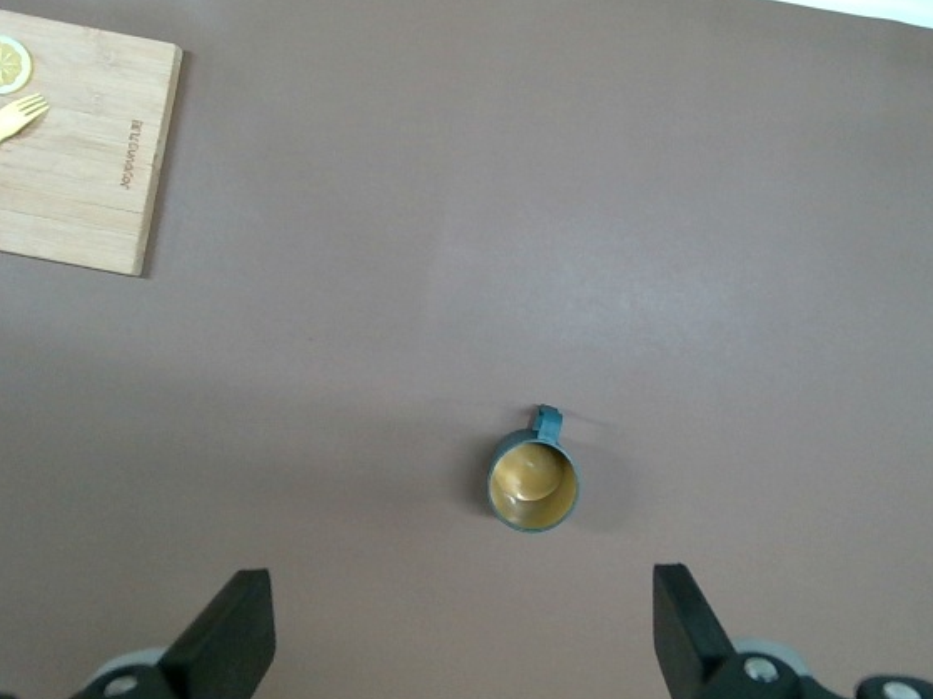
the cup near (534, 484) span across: 8.7 cm
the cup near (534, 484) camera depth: 65.4 cm
